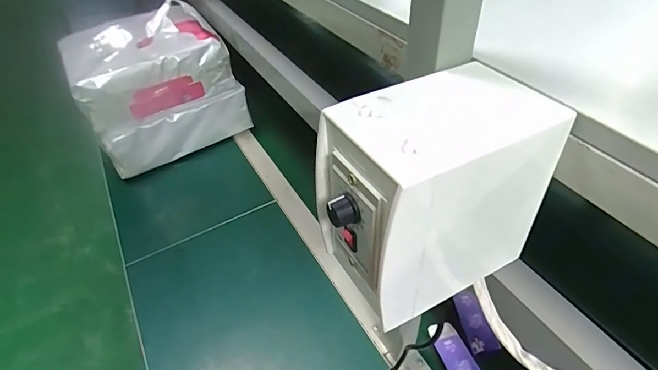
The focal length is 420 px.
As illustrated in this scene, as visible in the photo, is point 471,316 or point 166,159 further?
point 166,159

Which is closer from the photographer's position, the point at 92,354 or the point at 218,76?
the point at 218,76

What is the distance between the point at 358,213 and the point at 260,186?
110.0 centimetres

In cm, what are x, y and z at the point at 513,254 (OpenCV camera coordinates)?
(16.5, 6.2, 37.7)

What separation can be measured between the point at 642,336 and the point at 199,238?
872mm

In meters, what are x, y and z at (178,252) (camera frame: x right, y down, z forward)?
(-0.362, 0.163, 1.012)

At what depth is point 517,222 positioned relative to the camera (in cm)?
34.4

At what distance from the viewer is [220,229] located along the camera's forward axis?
3.406 feet

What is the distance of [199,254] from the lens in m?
1.018

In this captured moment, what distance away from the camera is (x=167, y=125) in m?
1.270

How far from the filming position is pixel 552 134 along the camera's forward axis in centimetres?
28.9

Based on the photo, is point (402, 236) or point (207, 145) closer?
point (402, 236)

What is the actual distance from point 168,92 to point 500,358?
1.104 meters

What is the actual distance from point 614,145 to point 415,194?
5.84 inches

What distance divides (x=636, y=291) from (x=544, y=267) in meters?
0.127

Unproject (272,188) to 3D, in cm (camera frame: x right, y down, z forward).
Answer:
(-15.5, 0.8, 114.9)

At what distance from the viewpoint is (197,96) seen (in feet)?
4.397

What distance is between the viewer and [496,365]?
0.663 m

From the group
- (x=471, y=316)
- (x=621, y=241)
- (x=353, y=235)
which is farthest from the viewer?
(x=471, y=316)

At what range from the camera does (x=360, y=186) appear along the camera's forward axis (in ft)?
0.977

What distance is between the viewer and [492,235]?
334 mm

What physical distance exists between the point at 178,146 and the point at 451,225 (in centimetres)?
116.9

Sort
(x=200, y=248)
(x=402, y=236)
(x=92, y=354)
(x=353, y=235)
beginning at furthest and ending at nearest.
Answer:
(x=92, y=354) > (x=200, y=248) > (x=353, y=235) > (x=402, y=236)
